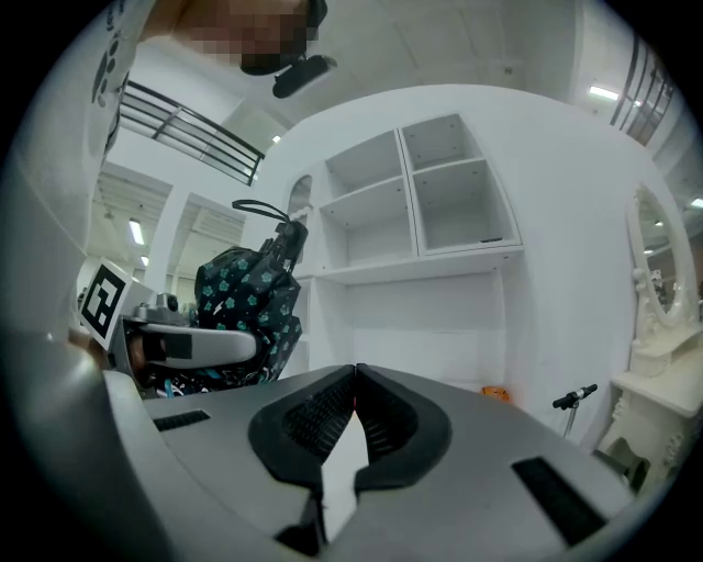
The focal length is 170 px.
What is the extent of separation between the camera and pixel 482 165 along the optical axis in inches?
16.70

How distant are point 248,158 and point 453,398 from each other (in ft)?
11.47

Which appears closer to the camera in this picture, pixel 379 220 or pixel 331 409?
pixel 331 409

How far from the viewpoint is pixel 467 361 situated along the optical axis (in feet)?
1.83

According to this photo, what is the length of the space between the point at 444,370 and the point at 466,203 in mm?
722

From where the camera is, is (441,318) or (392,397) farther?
(441,318)

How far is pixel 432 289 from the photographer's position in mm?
678

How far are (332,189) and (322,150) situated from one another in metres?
0.66

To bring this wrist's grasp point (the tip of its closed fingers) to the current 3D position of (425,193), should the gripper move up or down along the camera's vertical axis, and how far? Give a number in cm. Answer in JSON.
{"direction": "up", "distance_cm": 41.8}

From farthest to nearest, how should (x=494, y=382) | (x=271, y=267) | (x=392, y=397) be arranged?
(x=494, y=382) → (x=271, y=267) → (x=392, y=397)

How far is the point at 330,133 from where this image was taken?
113.0 centimetres

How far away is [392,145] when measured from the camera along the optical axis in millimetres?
616

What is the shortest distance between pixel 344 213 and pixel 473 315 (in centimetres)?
71.6

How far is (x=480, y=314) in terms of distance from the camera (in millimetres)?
565

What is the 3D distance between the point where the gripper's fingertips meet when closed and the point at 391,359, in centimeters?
69.0

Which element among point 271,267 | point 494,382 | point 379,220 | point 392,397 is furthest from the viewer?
point 379,220

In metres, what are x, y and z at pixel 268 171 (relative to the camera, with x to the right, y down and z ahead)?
(-1.062, -1.359, 1.646)

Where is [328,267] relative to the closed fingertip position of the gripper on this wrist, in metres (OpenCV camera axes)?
(-0.117, -0.128, 0.634)

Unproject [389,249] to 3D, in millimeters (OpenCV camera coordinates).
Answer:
(155, -160, 761)

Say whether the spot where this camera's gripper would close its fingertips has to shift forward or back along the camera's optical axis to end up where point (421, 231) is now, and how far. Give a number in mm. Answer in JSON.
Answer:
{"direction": "forward", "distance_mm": 386}

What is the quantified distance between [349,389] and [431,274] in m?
0.62

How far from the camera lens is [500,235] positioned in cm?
45.7

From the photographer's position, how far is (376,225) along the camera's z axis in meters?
0.81

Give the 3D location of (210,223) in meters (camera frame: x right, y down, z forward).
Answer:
(-2.090, -0.868, 1.844)

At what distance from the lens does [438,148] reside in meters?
0.58

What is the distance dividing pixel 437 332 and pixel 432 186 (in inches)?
23.13
